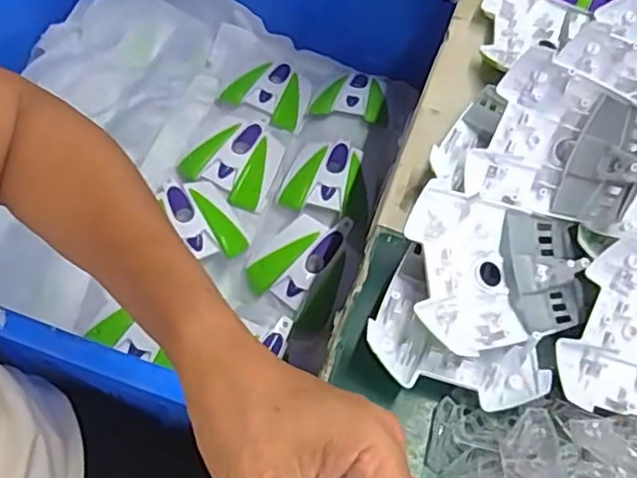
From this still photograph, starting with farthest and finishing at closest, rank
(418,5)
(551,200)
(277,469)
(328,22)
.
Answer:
(328,22)
(418,5)
(551,200)
(277,469)

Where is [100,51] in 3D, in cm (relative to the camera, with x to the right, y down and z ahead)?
(-25.5, -21.9, 73.5)

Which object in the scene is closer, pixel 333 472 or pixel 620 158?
pixel 333 472

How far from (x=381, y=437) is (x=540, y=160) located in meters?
0.253

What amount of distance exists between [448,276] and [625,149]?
5.32 inches

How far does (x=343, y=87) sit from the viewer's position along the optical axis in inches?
28.55

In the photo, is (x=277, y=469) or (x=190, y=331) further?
(x=190, y=331)

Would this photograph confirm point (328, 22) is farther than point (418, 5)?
Yes

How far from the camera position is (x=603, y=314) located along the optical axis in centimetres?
37.0

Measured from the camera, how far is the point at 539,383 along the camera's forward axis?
35.1 centimetres

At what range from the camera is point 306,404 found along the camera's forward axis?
23.8 centimetres

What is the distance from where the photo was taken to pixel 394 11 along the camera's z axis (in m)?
0.686

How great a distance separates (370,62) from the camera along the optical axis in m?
0.764

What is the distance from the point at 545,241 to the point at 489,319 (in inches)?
2.80

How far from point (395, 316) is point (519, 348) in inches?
2.88

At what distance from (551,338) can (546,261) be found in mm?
48

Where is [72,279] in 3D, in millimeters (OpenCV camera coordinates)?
(-229, 38, 583)

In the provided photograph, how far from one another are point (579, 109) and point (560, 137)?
21mm

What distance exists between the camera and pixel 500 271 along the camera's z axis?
0.390 metres

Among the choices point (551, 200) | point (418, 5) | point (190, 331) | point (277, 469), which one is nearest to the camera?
point (277, 469)

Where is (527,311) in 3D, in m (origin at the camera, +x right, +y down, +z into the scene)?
(0.125, 0.043, 0.383)

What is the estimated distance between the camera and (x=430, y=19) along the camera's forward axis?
26.52 inches

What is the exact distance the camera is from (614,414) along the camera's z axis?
346 mm
